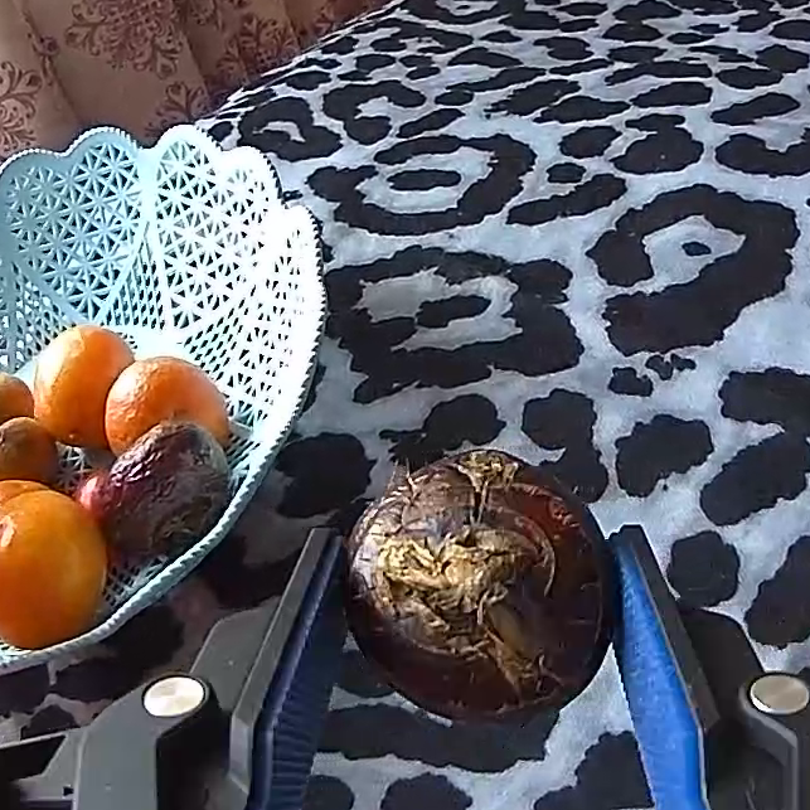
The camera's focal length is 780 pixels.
Query: depth check: moving the basket @ column 179, row 243 to the dark fruit @ column 480, row 601, does it go closer to the camera or farther from it?
Result: Closer.
Query: Is the 0.7 inches opening of the gripper wide enough for the dark fruit @ column 480, row 601? Write 1 for yes and 0 for no.
Result: 0
Query: To head to the basket @ column 179, row 243, should the dark fruit @ column 480, row 601 move down or up in the image?
Result: Up.
Query: The basket @ column 179, row 243 is the destination. Which way should the dark fruit @ column 480, row 601 be pushed: left or right?
Result: Left.
